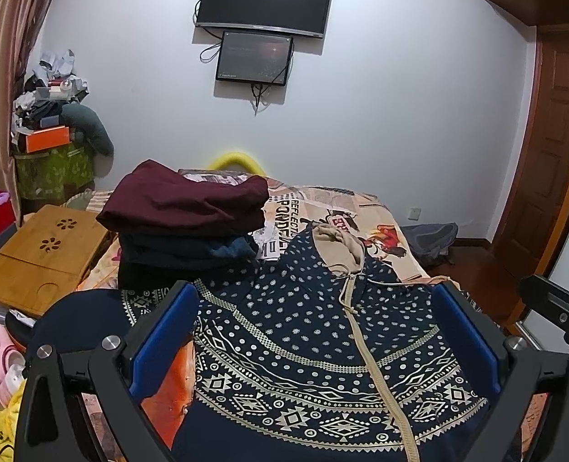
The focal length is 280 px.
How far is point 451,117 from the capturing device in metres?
1.505

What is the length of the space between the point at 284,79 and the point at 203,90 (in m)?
0.471

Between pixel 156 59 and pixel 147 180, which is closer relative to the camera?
pixel 147 180

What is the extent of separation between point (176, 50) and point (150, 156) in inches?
25.88

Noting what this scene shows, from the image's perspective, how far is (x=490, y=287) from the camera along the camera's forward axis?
145.1cm

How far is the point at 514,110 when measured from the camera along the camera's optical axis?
1.464 metres

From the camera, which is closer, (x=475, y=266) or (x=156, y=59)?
(x=156, y=59)

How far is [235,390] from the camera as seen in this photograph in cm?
29.4

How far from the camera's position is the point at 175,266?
0.449 meters

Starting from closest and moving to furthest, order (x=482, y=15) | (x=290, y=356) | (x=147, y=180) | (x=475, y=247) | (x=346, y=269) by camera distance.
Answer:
(x=290, y=356), (x=147, y=180), (x=346, y=269), (x=482, y=15), (x=475, y=247)

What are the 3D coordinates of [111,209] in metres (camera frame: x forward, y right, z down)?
(0.349, -0.254, -0.024)

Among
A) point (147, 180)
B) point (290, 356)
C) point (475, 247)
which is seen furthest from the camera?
point (475, 247)

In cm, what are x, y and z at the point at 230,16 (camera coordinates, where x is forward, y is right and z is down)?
(113.9, -32.3, -112.0)

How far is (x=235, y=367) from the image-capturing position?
0.327m

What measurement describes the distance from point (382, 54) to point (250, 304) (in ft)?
5.145

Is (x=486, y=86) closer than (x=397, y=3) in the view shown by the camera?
No

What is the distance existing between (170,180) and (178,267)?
0.179m

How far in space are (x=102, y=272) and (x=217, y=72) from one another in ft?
3.924

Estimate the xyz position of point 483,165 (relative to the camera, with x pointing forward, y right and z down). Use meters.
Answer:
(1.671, 1.496, -0.470)

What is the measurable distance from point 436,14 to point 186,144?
180.1cm

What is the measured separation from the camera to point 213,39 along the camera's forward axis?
125.0 cm

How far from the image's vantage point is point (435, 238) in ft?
5.186

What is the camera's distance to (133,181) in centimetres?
42.6
